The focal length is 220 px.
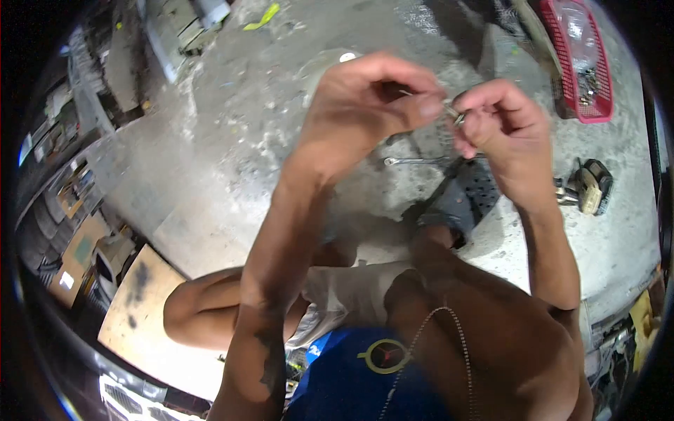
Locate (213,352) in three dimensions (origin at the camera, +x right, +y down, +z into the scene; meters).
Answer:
(-0.222, 0.222, 0.263)

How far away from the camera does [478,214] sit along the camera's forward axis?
356mm

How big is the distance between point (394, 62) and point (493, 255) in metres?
0.550

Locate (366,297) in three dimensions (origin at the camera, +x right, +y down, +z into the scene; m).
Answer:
(0.038, 0.132, 0.358)

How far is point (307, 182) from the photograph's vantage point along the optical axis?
0.186 meters

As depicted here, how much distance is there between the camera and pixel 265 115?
37.3 centimetres

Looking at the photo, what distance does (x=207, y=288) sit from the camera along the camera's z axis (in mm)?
329

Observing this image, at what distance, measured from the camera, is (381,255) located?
1.948 feet

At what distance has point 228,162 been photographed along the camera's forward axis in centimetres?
48.5

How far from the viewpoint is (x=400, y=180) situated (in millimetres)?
413

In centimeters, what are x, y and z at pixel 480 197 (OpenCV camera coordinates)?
(23.9, -4.2, 32.7)

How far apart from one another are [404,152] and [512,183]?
0.837 feet

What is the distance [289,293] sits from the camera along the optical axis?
269mm

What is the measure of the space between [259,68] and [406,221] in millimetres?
468

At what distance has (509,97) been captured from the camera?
4.04 inches
